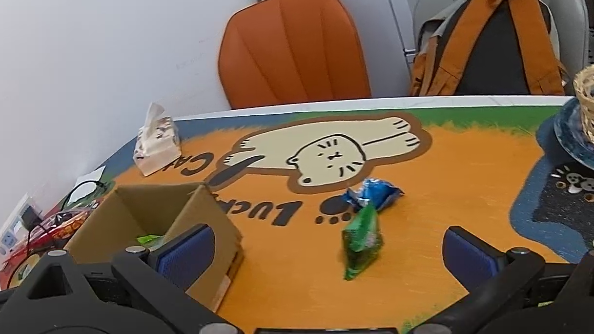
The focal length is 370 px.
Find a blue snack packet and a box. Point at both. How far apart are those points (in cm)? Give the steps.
Blue snack packet: pixel (374, 192), depth ≈ 35.1 cm
Box: pixel (135, 211), depth ≈ 38.4 cm
Difference in the image plane ≈ 27.4 cm
Depth difference = 38.4 - 35.1 = 3.3 cm
Total distance = √(difference in the image plane² + depth difference²) = √(27.4² + 3.3²) = 27.6 cm
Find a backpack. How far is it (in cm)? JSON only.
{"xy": [490, 44], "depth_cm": 68.0}
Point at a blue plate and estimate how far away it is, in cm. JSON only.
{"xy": [593, 160], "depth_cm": 26.5}
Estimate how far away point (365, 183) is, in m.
0.360
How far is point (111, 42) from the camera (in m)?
0.845
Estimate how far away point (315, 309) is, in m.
0.287
